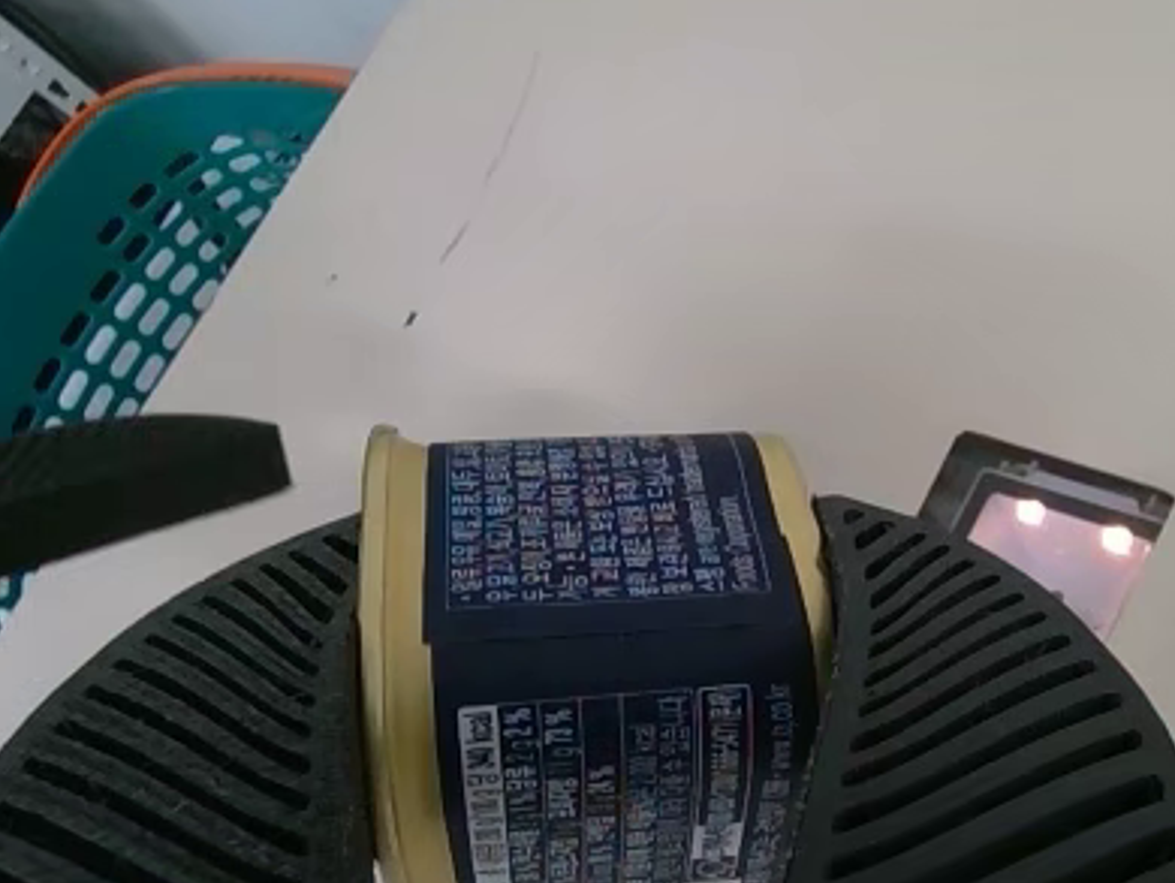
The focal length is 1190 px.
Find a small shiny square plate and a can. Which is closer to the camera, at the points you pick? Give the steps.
Small shiny square plate: at (1046, 537), depth ≈ 31.1 cm
Can: at (616, 809), depth ≈ 10.9 cm
Compare the depths: 10.9 < 31.1
Closer to the camera: can
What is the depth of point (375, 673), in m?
0.103
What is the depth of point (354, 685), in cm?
10.1
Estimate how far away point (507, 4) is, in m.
0.520
